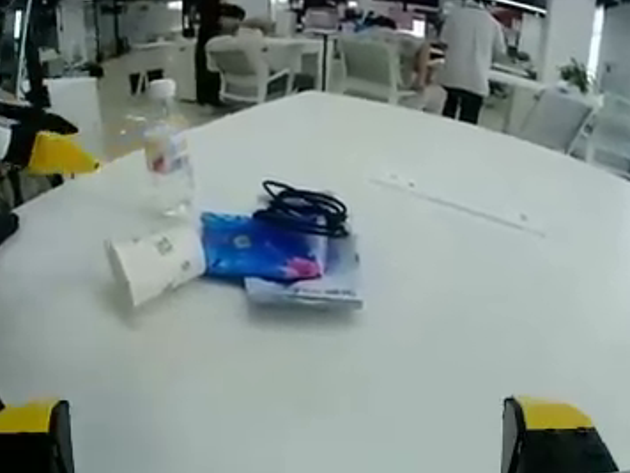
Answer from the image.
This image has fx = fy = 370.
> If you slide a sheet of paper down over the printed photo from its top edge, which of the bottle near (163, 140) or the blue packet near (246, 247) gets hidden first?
the bottle
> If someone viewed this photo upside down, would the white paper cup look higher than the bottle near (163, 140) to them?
yes
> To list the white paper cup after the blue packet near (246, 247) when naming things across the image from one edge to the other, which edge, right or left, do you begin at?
right
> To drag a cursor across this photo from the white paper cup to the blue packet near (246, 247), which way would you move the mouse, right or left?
right
